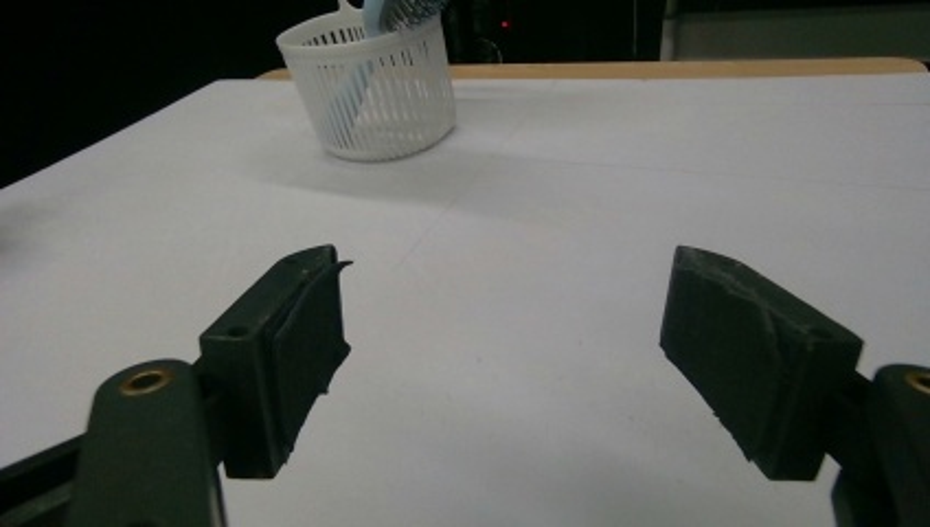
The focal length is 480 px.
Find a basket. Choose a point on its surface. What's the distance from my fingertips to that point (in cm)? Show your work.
Where the fingertips would meet: pixel (501, 299), depth ≈ 11.2 cm
Basket: pixel (373, 82), depth ≈ 33.7 cm
Forward = object depth - fingertip depth = 33.7 - 11.2 = 22.5 cm
Right of the fingertips ≈ -7.2 cm
Down from the fingertips ≈ -13.7 cm
Distance = sqrt(forward^2 + right^2 + down^2) = sqrt(22.5^2 + (-7.2)^2 + (-13.7)^2) = 27.3 cm
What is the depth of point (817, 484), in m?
0.153
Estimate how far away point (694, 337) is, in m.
0.091
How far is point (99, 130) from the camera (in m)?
1.065
